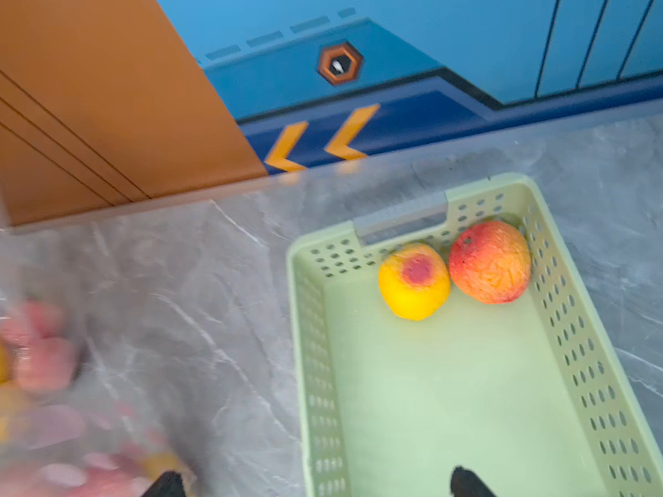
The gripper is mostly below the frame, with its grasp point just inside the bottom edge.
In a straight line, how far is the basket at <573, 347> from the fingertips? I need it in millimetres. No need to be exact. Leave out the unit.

263

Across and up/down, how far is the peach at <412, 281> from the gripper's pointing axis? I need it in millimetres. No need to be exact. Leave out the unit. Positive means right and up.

[81, -56]

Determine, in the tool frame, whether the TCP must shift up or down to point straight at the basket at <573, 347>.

down

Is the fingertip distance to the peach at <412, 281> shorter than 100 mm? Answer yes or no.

no

